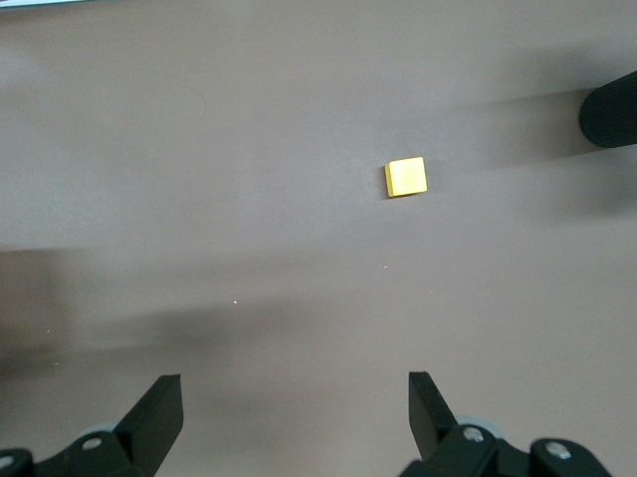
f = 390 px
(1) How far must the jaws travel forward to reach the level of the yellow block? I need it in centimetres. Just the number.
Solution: 40.3
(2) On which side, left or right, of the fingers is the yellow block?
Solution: right
